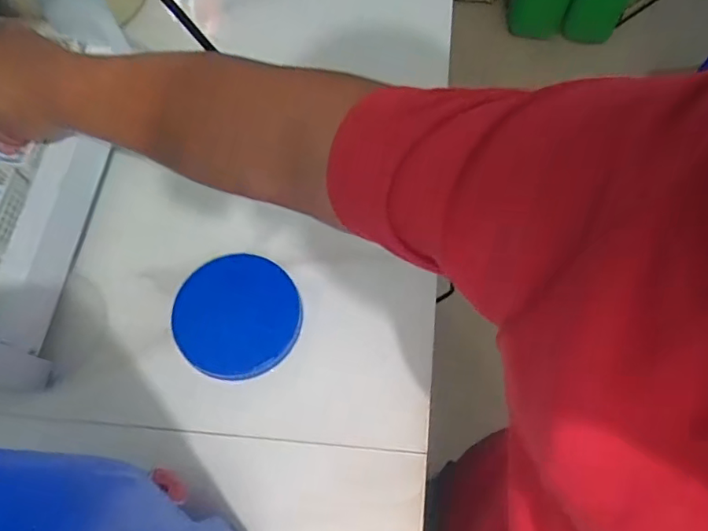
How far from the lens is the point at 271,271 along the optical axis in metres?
0.534

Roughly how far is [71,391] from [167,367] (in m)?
0.086

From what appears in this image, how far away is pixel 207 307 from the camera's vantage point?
51.2cm

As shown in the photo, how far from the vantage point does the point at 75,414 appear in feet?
1.629

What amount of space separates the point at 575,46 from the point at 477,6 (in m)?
0.424

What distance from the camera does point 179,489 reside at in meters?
0.423

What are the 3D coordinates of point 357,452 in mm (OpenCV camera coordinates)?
(4, 166, 473)

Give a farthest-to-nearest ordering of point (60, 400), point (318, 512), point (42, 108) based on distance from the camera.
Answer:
point (60, 400) > point (318, 512) > point (42, 108)

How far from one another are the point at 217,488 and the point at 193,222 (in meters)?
0.250

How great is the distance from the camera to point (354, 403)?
489mm

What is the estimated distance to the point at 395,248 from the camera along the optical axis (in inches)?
11.70

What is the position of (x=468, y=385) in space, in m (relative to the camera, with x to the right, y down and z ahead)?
(0.204, 0.214, 0.936)

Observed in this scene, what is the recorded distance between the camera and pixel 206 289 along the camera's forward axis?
1.701ft

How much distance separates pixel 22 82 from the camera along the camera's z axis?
0.390m

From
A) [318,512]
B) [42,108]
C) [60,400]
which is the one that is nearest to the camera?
[42,108]

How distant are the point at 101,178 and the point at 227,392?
250mm

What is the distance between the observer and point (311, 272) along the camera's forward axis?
0.531 metres

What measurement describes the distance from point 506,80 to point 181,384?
192.8cm

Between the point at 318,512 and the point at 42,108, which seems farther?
the point at 318,512

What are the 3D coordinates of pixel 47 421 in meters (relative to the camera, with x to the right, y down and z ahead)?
(-0.272, 0.139, 0.494)

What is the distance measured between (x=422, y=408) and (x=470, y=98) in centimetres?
30.2

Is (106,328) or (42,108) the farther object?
(106,328)

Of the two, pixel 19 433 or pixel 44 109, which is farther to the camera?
pixel 19 433
